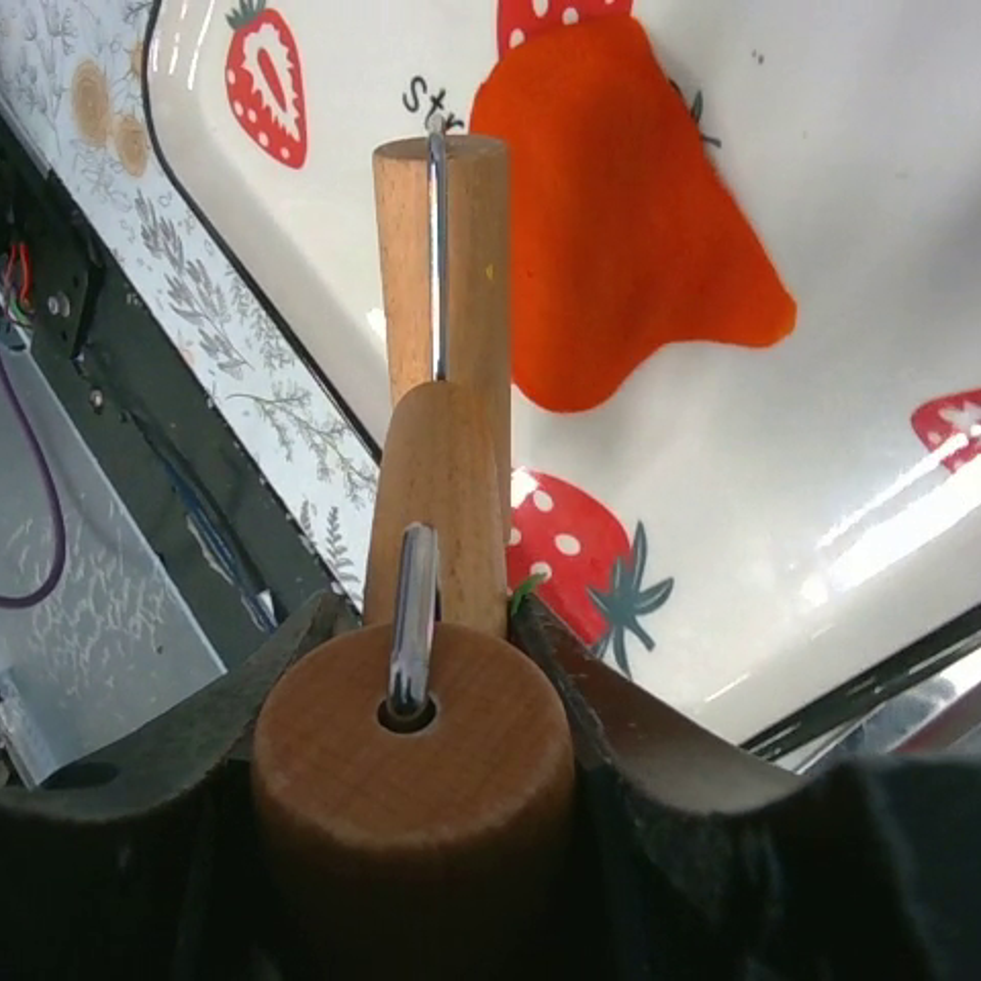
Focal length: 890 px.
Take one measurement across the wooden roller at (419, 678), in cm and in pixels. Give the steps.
True size: about 2.8 cm
Edges: (267, 704), (529, 661)
Apparent size = sqrt((529 - 267)^2 + (704 - 661)^2) = 266 px
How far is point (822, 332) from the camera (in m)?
0.219
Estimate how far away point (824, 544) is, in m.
0.234
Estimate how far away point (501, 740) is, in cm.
8.5
